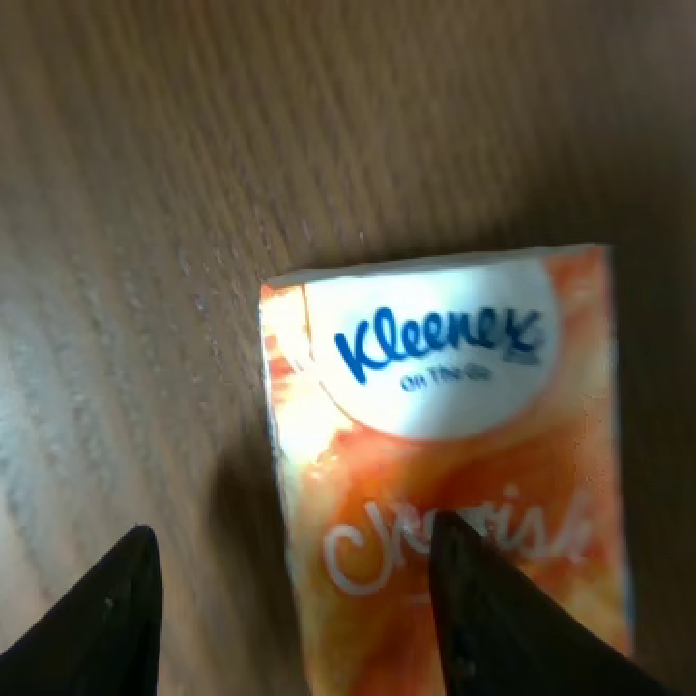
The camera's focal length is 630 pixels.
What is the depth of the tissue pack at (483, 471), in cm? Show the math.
Actual size ≈ 5.2 cm
Edges: (279, 490), (618, 459)
Size in the image = √((618 − 279)² + (490 − 459)²) = 340 px
Depth = focal length × actual size / size in the image = 630 × 5.2 / 340 = 9.6 cm
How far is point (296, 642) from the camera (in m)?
0.120
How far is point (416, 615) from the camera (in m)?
0.093
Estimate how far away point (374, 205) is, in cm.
11.6
